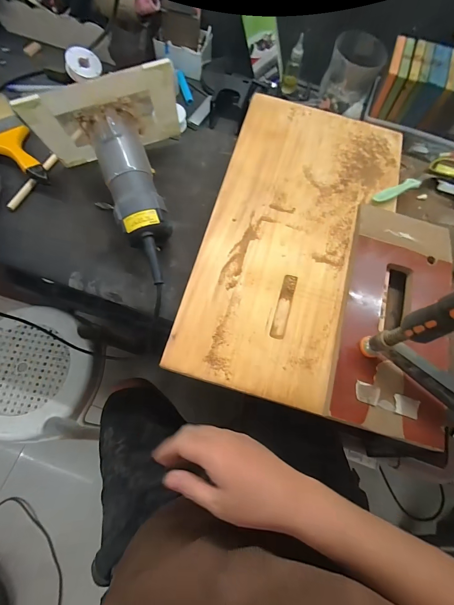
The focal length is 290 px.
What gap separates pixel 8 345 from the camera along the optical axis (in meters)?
0.71

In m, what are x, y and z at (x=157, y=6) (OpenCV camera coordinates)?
(-0.121, -0.515, 0.506)

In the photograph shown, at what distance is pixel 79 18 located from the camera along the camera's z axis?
563 mm

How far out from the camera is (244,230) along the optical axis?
45.1 centimetres

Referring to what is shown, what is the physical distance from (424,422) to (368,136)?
48.8 cm

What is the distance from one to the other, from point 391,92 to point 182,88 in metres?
0.39

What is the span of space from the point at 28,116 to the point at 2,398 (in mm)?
598

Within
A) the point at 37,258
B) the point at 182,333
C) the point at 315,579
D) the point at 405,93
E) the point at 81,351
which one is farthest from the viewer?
the point at 81,351

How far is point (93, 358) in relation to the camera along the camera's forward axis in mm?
721

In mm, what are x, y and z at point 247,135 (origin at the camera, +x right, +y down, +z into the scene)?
(36, -294, 512)

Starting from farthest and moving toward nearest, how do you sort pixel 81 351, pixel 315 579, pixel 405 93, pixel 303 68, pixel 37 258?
pixel 81 351
pixel 303 68
pixel 405 93
pixel 37 258
pixel 315 579

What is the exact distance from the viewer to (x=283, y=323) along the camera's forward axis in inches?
16.45

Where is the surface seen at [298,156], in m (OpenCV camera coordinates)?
(0.126, -0.254, 0.507)

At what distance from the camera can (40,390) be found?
67.7 centimetres

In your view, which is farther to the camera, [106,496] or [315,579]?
[106,496]

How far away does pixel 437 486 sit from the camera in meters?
1.03

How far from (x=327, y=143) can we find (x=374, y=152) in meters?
0.09

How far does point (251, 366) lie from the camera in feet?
1.26

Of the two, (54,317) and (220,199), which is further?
(54,317)

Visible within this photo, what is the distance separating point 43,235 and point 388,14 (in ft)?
2.24

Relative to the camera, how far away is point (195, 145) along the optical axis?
55.3 cm

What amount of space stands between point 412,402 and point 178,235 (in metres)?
0.41

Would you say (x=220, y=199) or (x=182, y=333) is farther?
(x=220, y=199)
